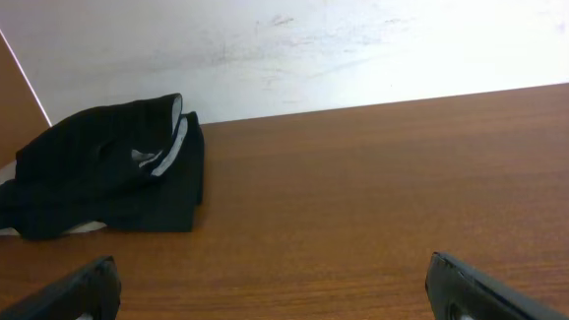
Prompt: What distance is the surface at (120,148) from the camera at? Answer in m.
Response: 0.424 meters.

Prompt: Along the viewing direction, how far away is the pale wall near (303,30)? Answer in m.
Response: 0.546 meters.

Prompt: Checking: how far is the surface at (74,173) from the black garment near (107,167)? Answer in m.
Response: 0.061 meters.

Prompt: I wonder if the surface at (368,122) is further away from the camera than the surface at (314,216).
Response: Yes.

Prompt: Depth-wise, the surface at (16,237) or the surface at (128,32): which comes first?
Response: The surface at (16,237).

Prompt: Assess if the surface at (11,3) is at a larger distance from the camera than the black garment near (107,167).
Response: Yes.

Prompt: Compute the depth of the surface at (74,173) in camera coordinates. Answer in m.
Response: 0.413 meters.

Prompt: Determine the distance from the surface at (314,216) to the pale wall near (303,30). Answer in m.
Response: 0.338 meters.

